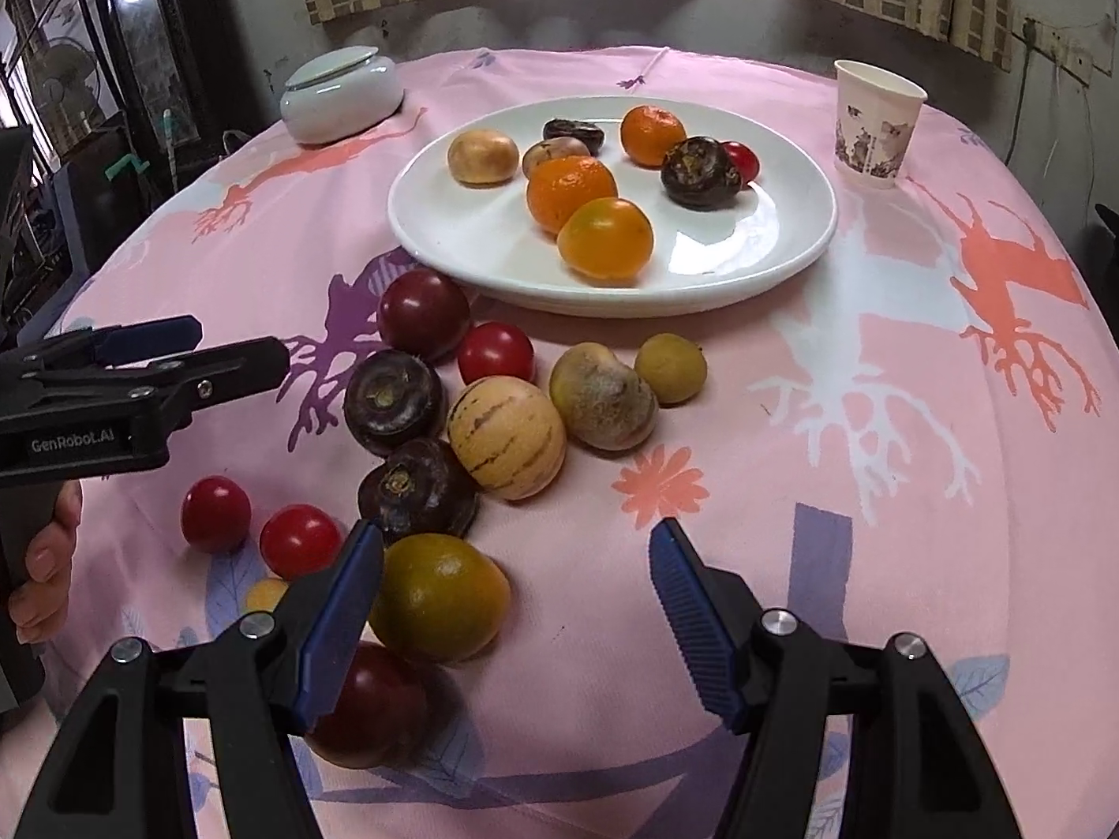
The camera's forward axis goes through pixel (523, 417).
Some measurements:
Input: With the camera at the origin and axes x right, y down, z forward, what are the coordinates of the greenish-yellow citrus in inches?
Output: (-0.8, 2.0, 4.6)
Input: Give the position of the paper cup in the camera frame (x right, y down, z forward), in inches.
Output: (9.4, -7.4, 8.5)
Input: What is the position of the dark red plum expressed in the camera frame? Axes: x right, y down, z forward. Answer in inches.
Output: (-1.5, -1.4, 7.5)
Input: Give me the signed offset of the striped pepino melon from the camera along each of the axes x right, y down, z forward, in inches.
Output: (-0.1, 0.4, 5.6)
